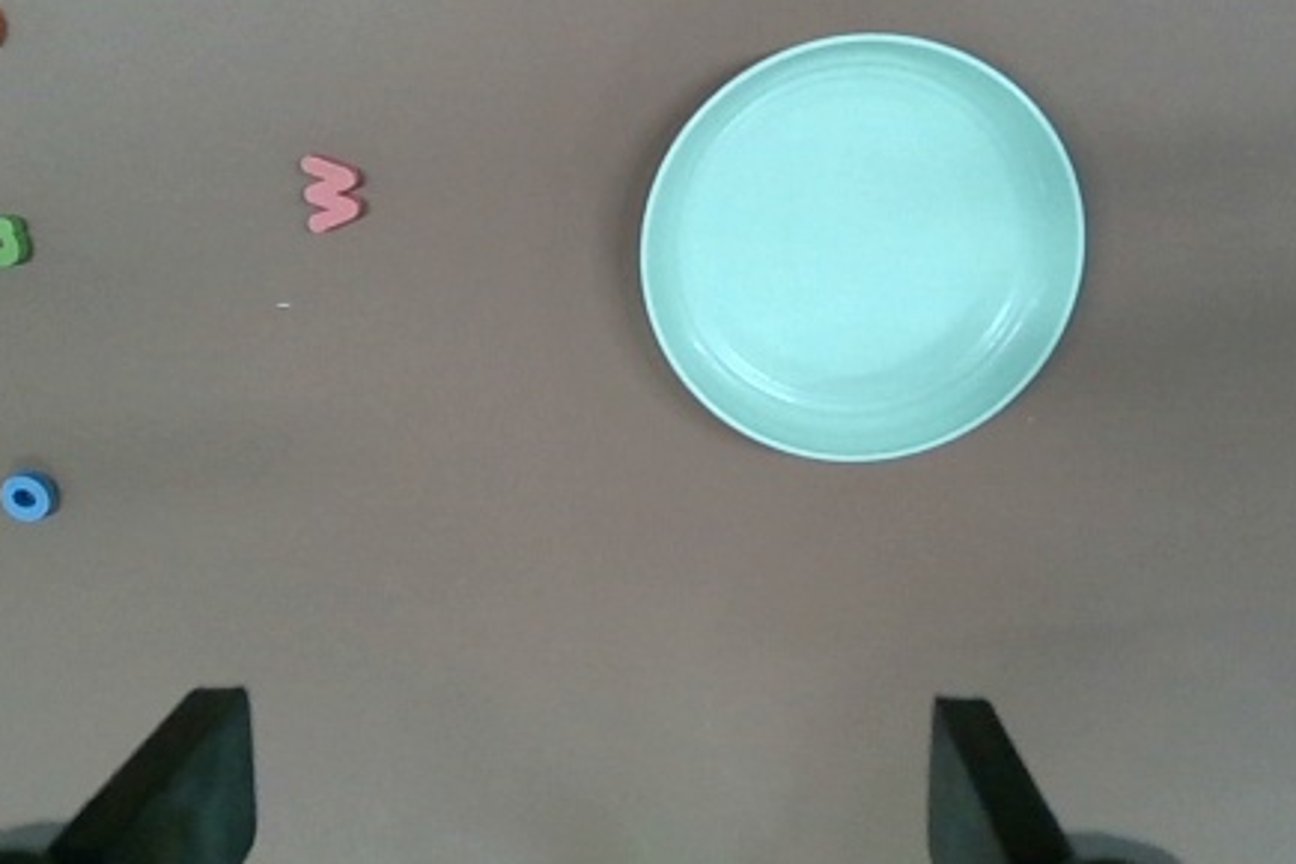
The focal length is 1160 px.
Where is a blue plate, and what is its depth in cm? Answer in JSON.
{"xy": [865, 236], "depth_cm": 53.3}
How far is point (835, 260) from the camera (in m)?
0.536
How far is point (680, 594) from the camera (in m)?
0.598
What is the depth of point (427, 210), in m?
0.537
